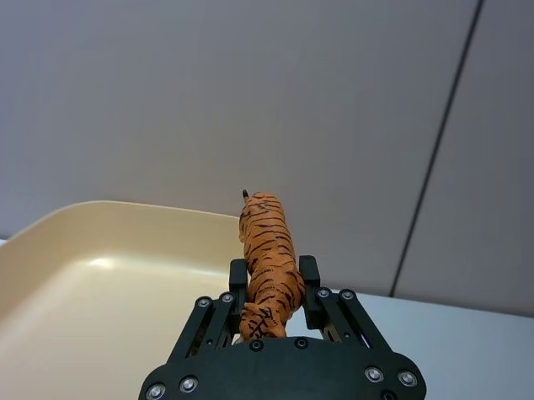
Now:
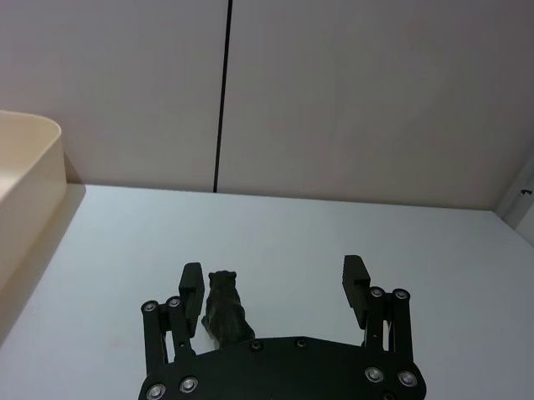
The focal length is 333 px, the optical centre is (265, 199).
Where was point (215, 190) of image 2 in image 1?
[391, 295]
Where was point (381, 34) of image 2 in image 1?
out of view
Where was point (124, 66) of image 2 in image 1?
[330, 180]
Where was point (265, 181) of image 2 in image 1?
[452, 292]
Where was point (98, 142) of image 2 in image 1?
hidden
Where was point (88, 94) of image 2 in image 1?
[289, 203]
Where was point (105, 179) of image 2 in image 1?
hidden
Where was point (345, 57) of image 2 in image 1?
out of view
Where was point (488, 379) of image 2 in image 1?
out of view
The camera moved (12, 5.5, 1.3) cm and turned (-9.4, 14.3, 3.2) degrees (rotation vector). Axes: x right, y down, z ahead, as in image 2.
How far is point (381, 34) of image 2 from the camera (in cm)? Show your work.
Same point in image 1: out of view, so can't triangulate
Depth by eye ≈ 32.6 cm
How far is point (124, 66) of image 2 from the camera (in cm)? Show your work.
Same point in image 1: (330, 180)
Lens distortion: small
Corrected for the turn = (330, 180) rotated by (9.4, -14.3, -3.2) degrees = (244, 123)
Parallax in x = 244 − 124 = 120 px
Pixels from centre = 244 − 265 = -21 px
Depth = (focal length × move right − pixels from centre × move ahead) ÷ parallax = (333 × 12 − (-21) × 1.3) ÷ 120 = (3996 − (-27.3)) ÷ 120 = 4023.3 ÷ 120 = 33.5 cm
